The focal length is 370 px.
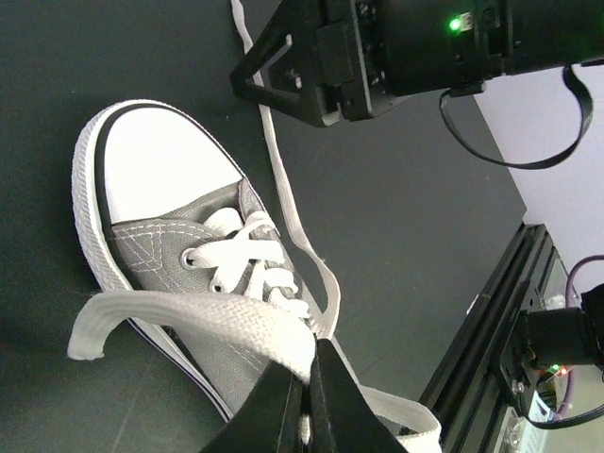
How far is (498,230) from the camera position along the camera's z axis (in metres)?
0.52

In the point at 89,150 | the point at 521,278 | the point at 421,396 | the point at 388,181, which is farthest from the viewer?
the point at 521,278

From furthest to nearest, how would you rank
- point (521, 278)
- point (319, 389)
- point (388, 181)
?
1. point (521, 278)
2. point (388, 181)
3. point (319, 389)

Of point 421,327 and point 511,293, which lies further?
point 511,293

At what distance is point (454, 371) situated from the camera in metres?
0.34

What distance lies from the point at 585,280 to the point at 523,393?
1.324 ft

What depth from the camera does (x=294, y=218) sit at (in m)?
0.25

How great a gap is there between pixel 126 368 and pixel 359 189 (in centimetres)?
22.3

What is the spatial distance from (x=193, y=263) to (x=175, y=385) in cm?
6.7

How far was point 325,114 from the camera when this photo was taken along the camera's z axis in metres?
0.20

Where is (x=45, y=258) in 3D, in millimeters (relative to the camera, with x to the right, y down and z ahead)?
(-109, 12, 155)

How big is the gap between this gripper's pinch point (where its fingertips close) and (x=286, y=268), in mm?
78

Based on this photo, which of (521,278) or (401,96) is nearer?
(401,96)

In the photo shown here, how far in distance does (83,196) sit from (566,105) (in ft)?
2.21

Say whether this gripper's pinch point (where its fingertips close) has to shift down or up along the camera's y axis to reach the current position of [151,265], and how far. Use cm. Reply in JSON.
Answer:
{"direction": "up", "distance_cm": 1.9}

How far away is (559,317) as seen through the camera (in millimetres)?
406

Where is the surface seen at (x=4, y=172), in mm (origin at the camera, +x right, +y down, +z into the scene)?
(-126, -24, 154)

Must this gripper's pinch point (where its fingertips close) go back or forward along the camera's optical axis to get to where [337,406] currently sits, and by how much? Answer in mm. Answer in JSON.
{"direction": "back", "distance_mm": 37}

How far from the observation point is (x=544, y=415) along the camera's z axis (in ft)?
1.38

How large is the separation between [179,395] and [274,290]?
74 millimetres

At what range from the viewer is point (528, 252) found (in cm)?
56.6

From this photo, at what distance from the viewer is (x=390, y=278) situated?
312 millimetres

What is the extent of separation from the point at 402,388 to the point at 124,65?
0.29m

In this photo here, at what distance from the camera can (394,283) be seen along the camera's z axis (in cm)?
31.5

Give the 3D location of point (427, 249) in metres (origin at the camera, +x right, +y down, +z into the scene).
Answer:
(0.123, 0.020, 0.368)

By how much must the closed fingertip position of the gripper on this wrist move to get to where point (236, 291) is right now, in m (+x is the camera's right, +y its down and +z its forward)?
(-0.028, -0.008, 0.057)

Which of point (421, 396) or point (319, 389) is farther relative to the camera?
point (421, 396)
